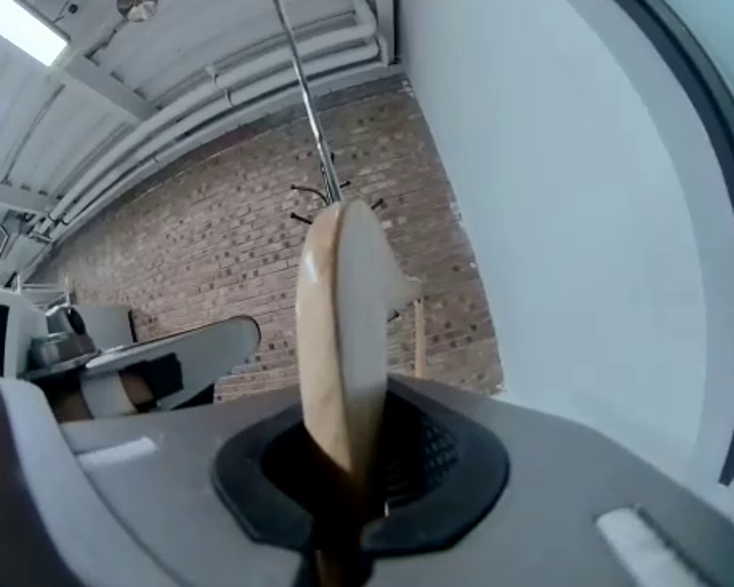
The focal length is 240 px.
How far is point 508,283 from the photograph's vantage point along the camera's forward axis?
0.96 metres

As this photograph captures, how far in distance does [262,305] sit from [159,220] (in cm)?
113.3

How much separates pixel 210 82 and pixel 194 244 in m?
1.04

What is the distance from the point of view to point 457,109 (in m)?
0.82

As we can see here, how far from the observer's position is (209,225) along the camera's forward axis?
1427 millimetres

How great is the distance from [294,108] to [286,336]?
149.5 cm

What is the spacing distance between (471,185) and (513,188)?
0.34m

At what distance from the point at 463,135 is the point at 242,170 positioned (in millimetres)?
1366

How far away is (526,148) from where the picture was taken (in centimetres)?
54.0

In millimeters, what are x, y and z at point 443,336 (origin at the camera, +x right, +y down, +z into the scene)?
(419, 241, 1320)

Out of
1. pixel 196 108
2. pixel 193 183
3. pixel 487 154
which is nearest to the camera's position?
pixel 487 154

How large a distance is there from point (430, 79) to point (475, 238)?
2.861 ft

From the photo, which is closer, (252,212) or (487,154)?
(487,154)

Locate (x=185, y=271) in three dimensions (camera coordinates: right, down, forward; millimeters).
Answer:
(-1272, -114, 1471)

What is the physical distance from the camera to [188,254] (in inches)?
57.46

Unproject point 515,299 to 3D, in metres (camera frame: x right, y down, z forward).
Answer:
(0.626, 0.038, 0.941)

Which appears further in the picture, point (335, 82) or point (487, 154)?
point (335, 82)

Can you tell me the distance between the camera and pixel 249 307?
4.689 ft

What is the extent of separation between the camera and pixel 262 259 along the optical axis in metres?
1.40

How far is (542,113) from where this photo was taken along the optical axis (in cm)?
41.5

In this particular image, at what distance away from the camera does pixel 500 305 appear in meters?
1.11

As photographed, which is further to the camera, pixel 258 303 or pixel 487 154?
pixel 258 303

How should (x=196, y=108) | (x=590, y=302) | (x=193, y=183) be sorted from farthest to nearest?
1. (x=193, y=183)
2. (x=196, y=108)
3. (x=590, y=302)
